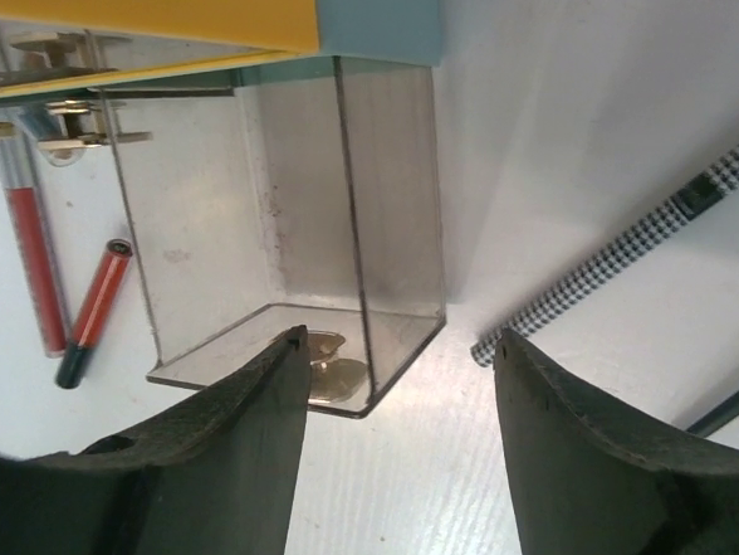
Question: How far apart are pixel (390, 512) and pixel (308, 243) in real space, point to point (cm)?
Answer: 12.6 centimeters.

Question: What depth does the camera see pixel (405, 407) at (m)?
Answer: 0.223 meters.

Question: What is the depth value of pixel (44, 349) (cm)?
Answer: 30.9 centimeters.

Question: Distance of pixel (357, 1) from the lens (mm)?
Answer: 121 millimeters.

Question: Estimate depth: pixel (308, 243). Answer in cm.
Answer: 22.0 centimeters.

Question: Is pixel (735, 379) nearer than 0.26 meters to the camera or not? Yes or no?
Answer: Yes.

